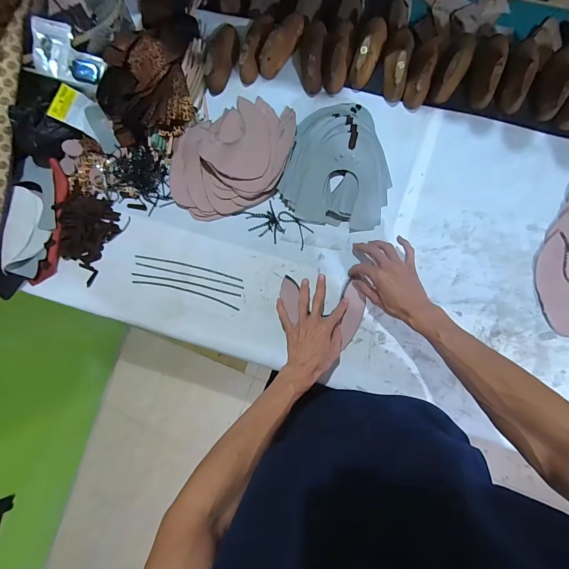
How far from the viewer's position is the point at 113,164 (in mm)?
652

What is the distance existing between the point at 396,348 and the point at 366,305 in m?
0.10

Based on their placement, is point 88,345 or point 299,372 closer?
point 299,372

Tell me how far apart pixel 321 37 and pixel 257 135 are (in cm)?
22.1

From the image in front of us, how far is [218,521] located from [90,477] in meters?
1.65

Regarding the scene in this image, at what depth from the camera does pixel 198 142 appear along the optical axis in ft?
2.08

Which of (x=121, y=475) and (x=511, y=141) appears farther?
(x=121, y=475)

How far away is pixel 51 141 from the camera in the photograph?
2.047ft

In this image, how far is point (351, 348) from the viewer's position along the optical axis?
23.53 inches

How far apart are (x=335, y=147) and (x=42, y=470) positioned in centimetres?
188.3

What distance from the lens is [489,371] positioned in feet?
1.22

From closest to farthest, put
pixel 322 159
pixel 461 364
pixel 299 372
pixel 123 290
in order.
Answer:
pixel 461 364, pixel 299 372, pixel 322 159, pixel 123 290

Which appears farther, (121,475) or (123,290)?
(121,475)

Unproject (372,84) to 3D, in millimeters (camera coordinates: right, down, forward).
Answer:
(176, -398, 612)

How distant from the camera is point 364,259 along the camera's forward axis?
0.60 metres

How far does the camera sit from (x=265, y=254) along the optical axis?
62.7cm

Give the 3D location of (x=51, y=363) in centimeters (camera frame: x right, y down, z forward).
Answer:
(-106.8, 36.3, 140.9)

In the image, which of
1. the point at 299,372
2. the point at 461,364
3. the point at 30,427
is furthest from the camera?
the point at 30,427

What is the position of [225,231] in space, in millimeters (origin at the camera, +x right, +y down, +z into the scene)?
(-123, -109, 637)

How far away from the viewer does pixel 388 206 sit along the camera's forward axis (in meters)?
0.60

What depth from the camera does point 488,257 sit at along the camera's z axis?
57.5 centimetres

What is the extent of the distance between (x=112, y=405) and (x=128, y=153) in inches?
51.77

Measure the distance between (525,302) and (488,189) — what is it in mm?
221
